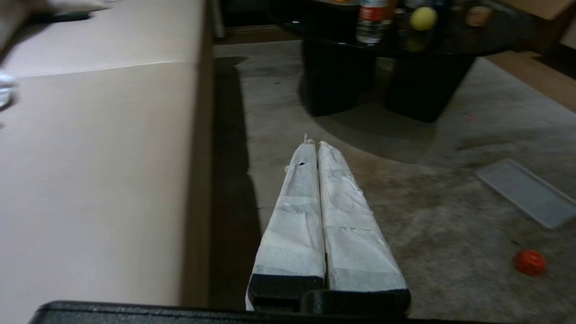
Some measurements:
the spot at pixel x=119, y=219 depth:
38.6cm
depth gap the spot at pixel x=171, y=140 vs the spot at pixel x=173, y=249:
14.5cm
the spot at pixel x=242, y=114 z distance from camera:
134.8cm
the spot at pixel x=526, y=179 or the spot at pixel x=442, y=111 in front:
The spot at pixel x=526, y=179
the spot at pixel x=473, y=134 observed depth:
124.8cm
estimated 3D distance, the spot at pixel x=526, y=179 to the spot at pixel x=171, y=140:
120.0cm
